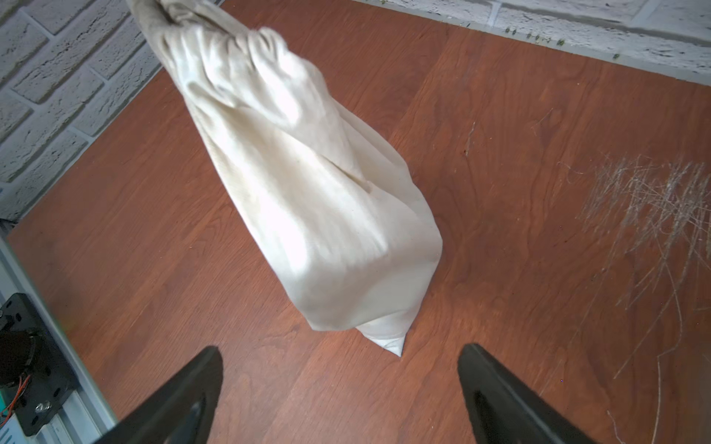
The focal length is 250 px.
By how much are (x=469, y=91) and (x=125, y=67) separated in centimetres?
68.7

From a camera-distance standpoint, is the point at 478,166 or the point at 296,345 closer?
the point at 296,345

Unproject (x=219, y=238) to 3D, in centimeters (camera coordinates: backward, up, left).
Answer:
(-36.2, -2.7, 17.9)

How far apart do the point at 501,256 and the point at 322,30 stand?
48.0cm

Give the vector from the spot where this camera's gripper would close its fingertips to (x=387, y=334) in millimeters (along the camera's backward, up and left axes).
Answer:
(-151, -57, -44)

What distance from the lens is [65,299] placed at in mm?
376

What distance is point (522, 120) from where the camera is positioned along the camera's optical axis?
342 millimetres

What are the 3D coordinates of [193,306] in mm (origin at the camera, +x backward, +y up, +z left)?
(-334, -110, 199)

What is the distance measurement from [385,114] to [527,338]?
32.0 cm

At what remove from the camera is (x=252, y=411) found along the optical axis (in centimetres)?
27.9

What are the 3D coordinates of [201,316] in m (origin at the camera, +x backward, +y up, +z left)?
(-0.327, -0.120, 0.186)

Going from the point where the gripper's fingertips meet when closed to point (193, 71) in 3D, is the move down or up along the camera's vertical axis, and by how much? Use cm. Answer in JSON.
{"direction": "up", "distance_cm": 9.4}

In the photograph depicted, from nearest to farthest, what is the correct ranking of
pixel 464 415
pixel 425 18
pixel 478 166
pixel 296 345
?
pixel 464 415 < pixel 296 345 < pixel 478 166 < pixel 425 18

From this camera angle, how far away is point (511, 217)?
0.30 metres

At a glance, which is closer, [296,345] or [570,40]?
[296,345]

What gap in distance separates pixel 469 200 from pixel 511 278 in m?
0.10

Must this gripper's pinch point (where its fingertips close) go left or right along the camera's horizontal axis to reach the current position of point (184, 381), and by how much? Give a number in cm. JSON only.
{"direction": "left", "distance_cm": 5.1}

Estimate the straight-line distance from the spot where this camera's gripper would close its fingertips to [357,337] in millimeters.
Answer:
205

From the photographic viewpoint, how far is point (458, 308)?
0.912ft

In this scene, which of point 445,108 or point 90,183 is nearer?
point 445,108

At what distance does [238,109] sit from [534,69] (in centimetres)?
45.6

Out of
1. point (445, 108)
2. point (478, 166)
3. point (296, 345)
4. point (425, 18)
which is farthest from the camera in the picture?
point (425, 18)

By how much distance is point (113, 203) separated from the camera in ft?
1.39

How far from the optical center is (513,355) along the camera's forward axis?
254 mm

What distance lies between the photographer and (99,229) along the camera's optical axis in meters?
0.41

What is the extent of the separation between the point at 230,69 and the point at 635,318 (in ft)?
1.28

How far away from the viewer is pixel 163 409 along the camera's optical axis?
0.07 metres
